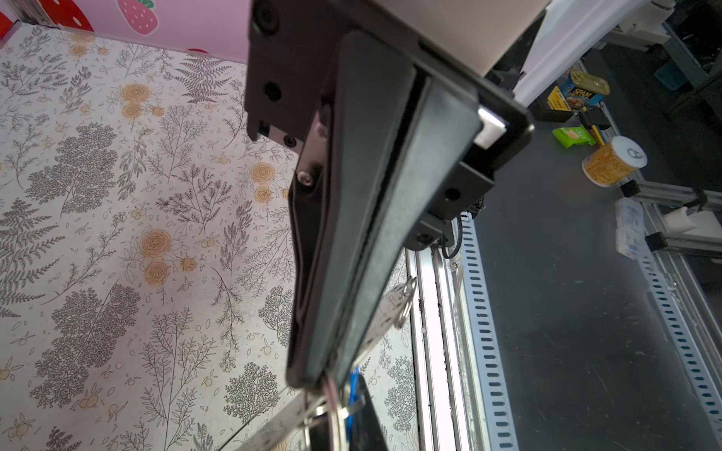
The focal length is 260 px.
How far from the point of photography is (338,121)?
0.210 ft

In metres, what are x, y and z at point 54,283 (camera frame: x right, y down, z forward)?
(-0.384, 0.067, 0.298)

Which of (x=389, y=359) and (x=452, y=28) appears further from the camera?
(x=389, y=359)

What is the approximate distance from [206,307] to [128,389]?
11.1 centimetres

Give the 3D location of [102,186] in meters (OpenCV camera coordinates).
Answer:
(-0.381, -0.054, 0.363)

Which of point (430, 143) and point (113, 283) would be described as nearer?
point (430, 143)

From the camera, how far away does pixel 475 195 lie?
0.113 m

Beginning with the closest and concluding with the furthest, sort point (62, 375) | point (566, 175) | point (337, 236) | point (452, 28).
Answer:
point (337, 236)
point (452, 28)
point (62, 375)
point (566, 175)

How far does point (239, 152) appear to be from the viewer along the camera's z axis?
439 mm

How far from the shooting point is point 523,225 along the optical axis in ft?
1.658

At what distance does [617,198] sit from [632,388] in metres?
0.370

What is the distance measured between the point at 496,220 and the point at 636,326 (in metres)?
0.282

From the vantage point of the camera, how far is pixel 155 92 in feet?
1.487

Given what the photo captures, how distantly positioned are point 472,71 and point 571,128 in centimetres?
72.9

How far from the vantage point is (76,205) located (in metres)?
0.343

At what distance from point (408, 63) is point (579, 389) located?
521mm

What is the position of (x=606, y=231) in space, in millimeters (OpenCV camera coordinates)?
(489, 12, 549)

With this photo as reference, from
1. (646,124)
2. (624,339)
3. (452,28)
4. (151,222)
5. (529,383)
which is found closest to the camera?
(452,28)

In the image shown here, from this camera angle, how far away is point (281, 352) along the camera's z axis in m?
0.324

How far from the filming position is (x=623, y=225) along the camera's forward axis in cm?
56.2

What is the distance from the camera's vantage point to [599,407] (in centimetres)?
39.0

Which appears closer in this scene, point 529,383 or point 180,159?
point 529,383

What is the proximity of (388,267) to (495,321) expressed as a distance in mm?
424
